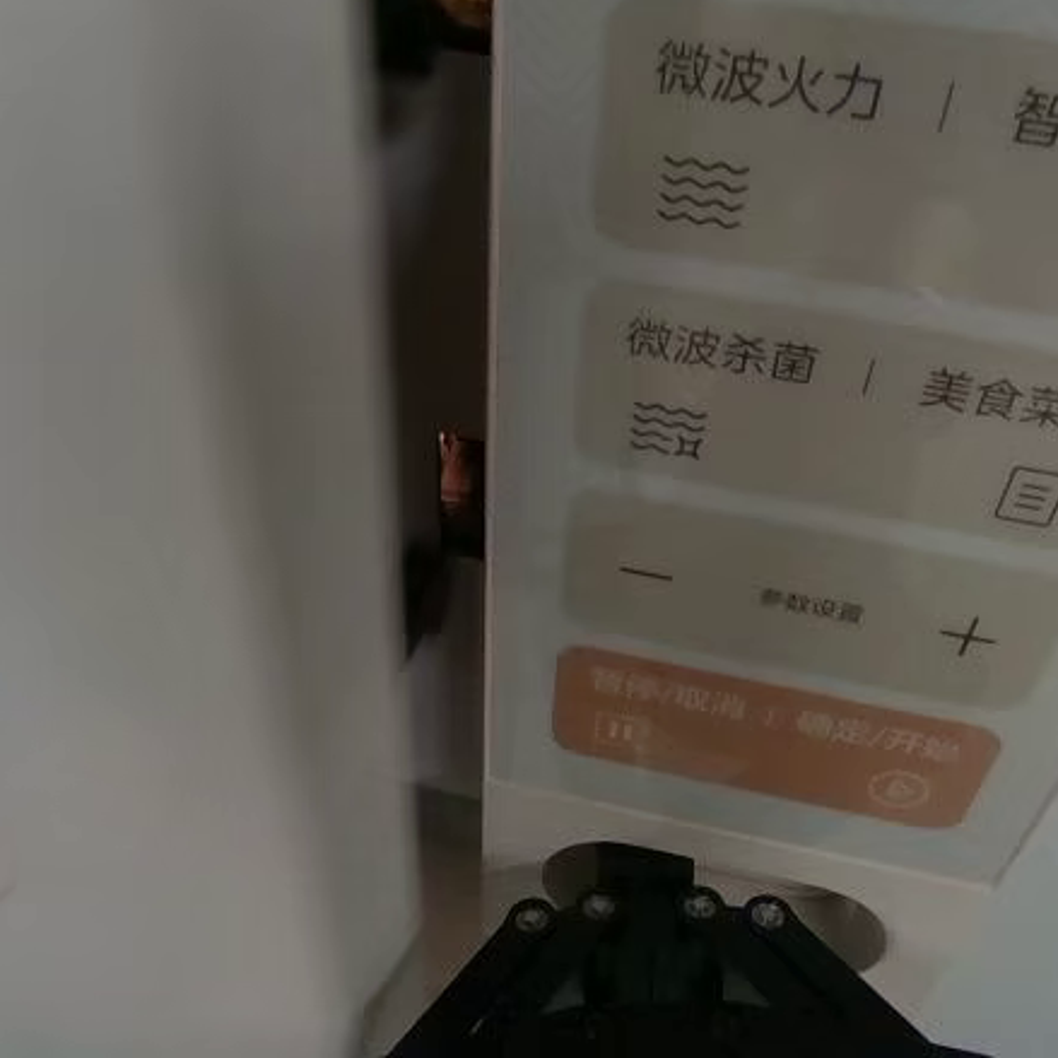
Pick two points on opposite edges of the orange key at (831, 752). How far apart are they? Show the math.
True size ≈ 5.9 cm
Edges: (555, 697), (983, 783)
Size in pixels = sqrt((983 - 555)^2 + (783 - 697)^2) = 437 px
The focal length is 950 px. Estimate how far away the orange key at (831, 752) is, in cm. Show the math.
Distance = focal length * true size / size in pixels = 950 * 5.9 / 437 = 12.8 cm
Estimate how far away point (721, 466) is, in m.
0.105
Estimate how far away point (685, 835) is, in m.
0.149
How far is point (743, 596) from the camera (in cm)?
11.5
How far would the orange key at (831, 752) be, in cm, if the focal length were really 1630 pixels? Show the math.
Distance = focal length * true size / size in pixels = 1630 * 5.9 / 437 = 22.0 cm
